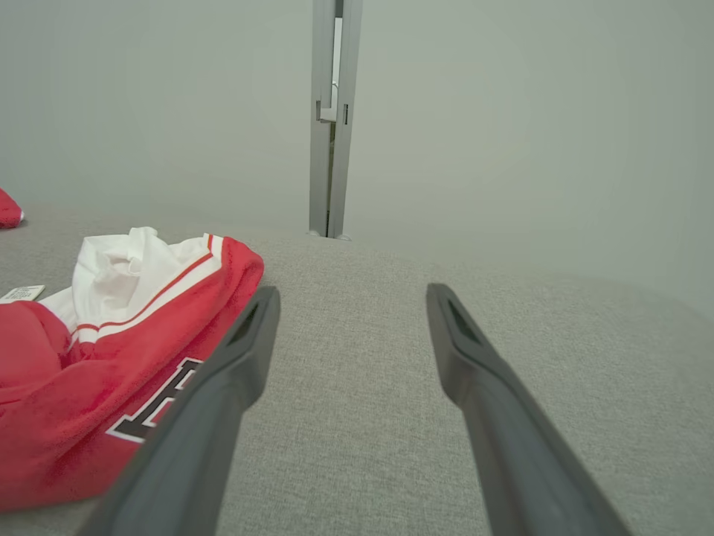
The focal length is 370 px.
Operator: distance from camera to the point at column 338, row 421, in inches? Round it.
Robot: Measured from the camera, the point at column 338, row 421 is 9 inches away.
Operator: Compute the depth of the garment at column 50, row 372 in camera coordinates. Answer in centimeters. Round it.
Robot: In camera coordinates, the garment at column 50, row 372 has a depth of 18 centimeters.
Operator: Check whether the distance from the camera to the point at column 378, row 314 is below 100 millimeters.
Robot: nope
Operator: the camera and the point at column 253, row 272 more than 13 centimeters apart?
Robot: yep
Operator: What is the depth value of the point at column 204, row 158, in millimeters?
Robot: The distance between the lens and the point at column 204, row 158 is 760 millimeters.
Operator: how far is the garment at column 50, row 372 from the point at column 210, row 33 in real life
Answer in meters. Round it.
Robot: The segment joining the point at column 210, row 33 and the garment at column 50, row 372 has a length of 0.68 meters.
